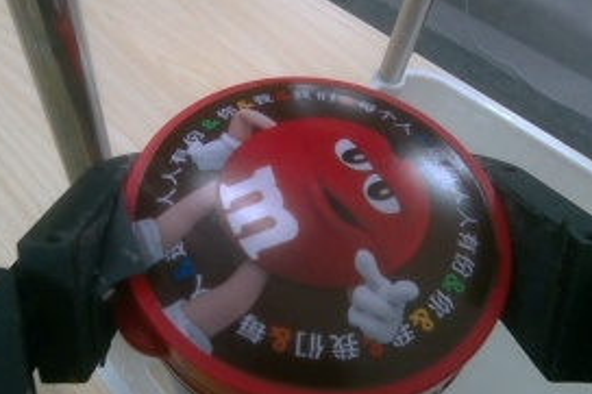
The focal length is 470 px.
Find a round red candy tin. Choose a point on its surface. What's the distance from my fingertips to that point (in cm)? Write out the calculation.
Where the fingertips would meet: at (293, 179), depth: about 11.2 cm
Round red candy tin: at (316, 240), depth: about 7.5 cm
Forward = object depth - fingertip depth = 7.5 - 11.2 = -3.7 cm
Right of the fingertips: about 0.1 cm
Down from the fingertips: about 0.7 cm
Distance = sqrt(forward^2 + right^2 + down^2) = sqrt((-3.7)^2 + 0.1^2 + 0.7^2) = 3.8 cm
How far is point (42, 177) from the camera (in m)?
0.273
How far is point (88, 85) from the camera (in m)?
0.099
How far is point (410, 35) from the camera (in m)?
0.226
